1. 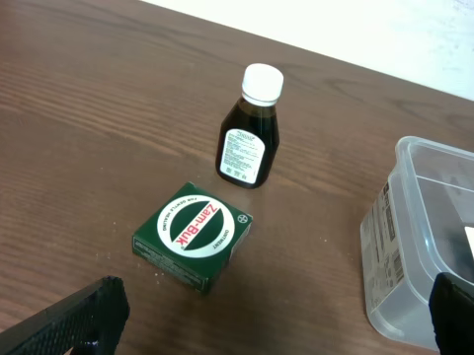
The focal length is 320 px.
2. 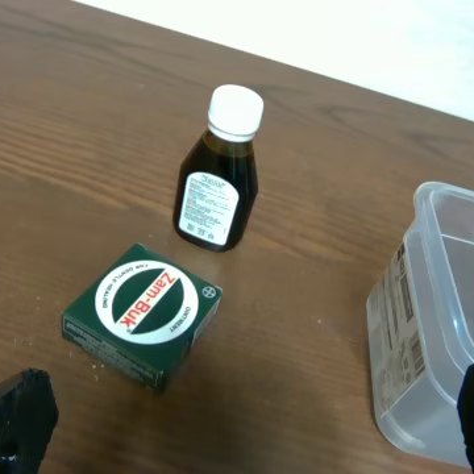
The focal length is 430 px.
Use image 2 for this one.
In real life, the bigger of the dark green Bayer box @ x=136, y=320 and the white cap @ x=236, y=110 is the dark green Bayer box.
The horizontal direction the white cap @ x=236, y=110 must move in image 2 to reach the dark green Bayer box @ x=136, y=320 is left.
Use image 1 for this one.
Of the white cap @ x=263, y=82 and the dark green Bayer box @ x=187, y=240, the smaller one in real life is the white cap.
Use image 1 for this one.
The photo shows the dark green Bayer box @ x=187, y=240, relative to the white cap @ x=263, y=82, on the left.
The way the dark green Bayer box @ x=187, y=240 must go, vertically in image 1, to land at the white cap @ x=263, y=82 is up.
